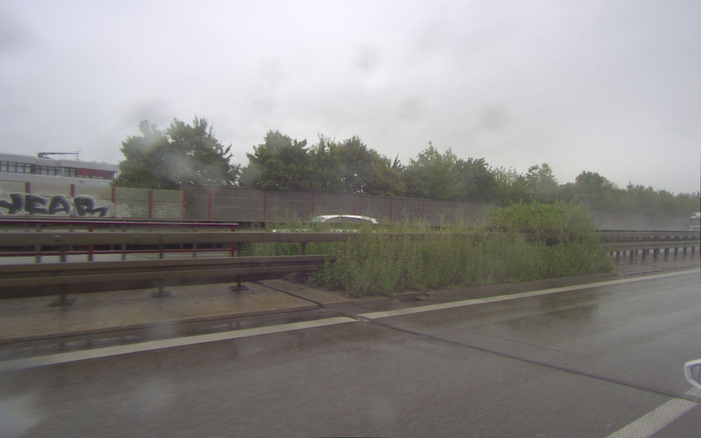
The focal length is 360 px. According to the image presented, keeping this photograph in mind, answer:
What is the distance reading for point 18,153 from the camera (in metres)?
74.4

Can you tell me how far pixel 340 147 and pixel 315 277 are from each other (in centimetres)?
2876

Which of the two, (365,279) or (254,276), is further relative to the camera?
(254,276)

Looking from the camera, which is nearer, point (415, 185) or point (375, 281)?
point (375, 281)

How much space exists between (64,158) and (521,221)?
3841 inches

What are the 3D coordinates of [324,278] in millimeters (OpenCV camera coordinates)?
(-563, 1076, 7104)

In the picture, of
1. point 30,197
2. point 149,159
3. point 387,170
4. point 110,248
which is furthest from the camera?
point 387,170

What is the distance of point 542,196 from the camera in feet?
169

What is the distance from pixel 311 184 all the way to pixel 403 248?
21660 mm

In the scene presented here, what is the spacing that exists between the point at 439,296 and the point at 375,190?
26.8m

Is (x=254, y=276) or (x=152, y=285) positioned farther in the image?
(x=254, y=276)

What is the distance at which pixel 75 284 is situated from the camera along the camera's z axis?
6.06 metres

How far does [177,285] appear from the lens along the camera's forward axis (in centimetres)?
660

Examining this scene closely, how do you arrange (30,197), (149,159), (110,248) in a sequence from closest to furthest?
(110,248) < (30,197) < (149,159)

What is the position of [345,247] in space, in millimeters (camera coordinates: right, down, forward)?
(-160, 520, 7430)

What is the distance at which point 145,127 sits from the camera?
84.0 ft

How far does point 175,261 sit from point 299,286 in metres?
2.37

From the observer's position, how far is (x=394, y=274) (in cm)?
761

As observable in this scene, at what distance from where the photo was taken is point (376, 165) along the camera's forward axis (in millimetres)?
35718

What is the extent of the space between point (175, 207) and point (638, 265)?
82.5ft

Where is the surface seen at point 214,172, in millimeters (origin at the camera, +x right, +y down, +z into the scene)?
(-10766, -3653, 28003)

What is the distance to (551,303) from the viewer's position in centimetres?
1041

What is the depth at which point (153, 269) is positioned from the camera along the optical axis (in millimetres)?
5832
